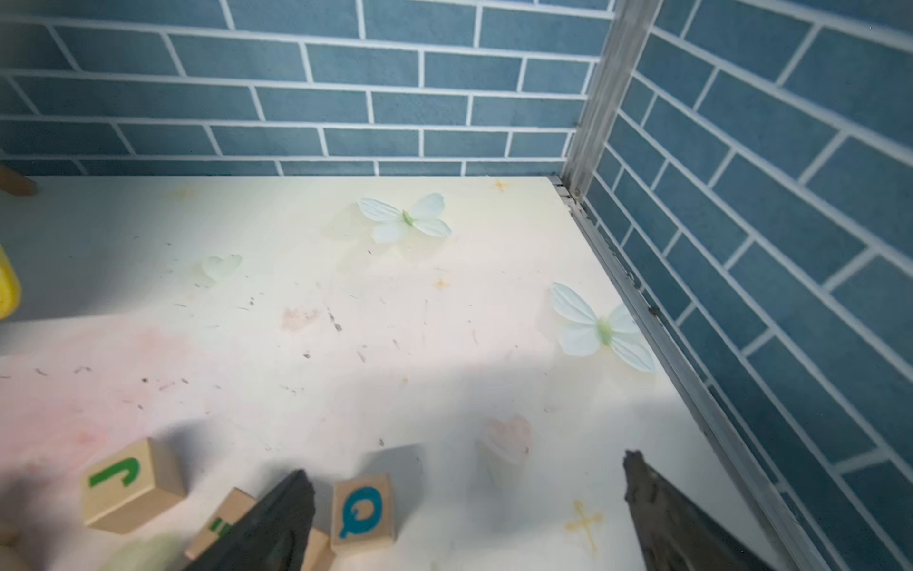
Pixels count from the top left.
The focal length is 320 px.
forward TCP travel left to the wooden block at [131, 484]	43 millimeters
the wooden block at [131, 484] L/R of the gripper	left
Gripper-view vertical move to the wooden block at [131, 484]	down
